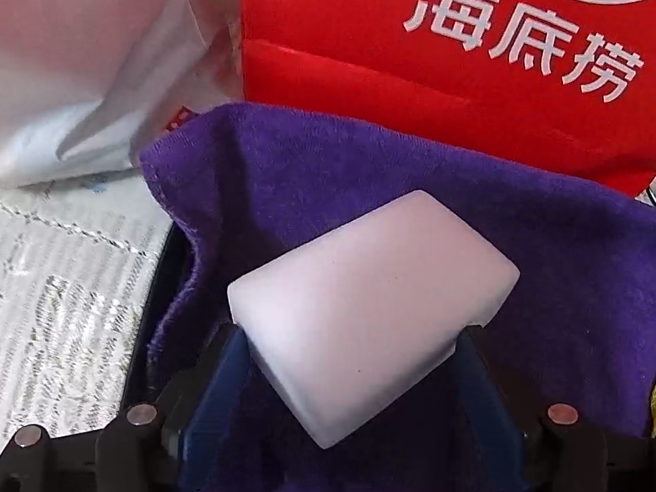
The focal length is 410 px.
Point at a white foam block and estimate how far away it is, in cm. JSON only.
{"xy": [356, 313], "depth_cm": 11.4}
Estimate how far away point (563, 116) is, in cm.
15.9
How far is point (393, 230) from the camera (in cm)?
13.1
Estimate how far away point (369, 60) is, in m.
0.158
